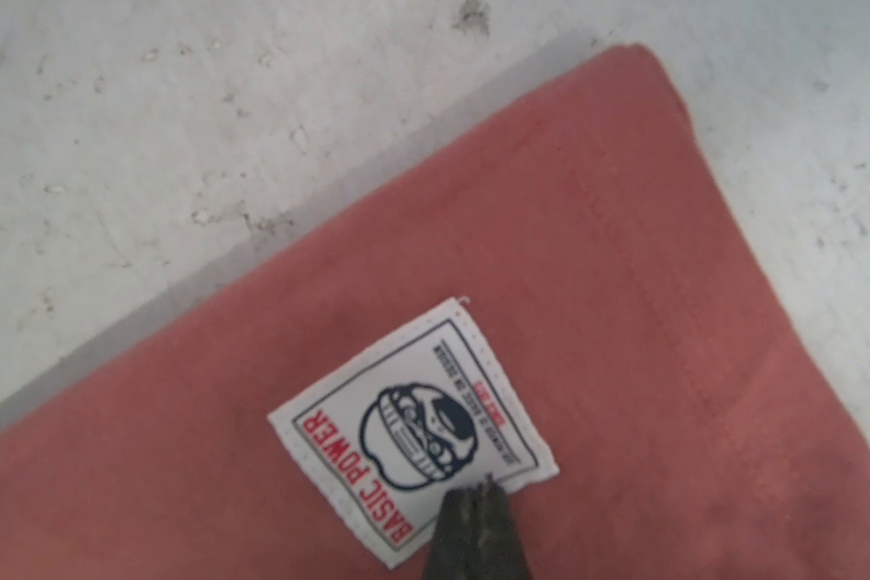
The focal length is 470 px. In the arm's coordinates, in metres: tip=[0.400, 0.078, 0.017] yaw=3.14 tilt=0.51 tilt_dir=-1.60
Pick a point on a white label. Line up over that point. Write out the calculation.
White label: at (413, 431)
Going straight down, the gripper lands at: (472, 508)
Offset right in the image ≈ -0.012 m
Offset up in the image ≈ 0.018 m
Image right, in the arm's axes = (cos(yaw), sin(yaw)) = (cos(3.14), sin(3.14)) = (-1.000, 0.002)
Image up, in the arm's axes = (-sin(yaw), cos(yaw)) = (-0.002, -1.000)
Move = offset right * image right + offset up * image up = -0.012 * (-1.000, 0.002) + 0.018 * (-0.002, -1.000) = (0.012, -0.018) m
Target = tip + move = (0.400, 0.078) + (0.012, -0.018) = (0.412, 0.060) m
Distance to move = sqrt(0.012^2 + (-0.018)^2) = 0.022 m
Lined up before the move (within 0.02 m)? 0.022 >= 0.02, so no
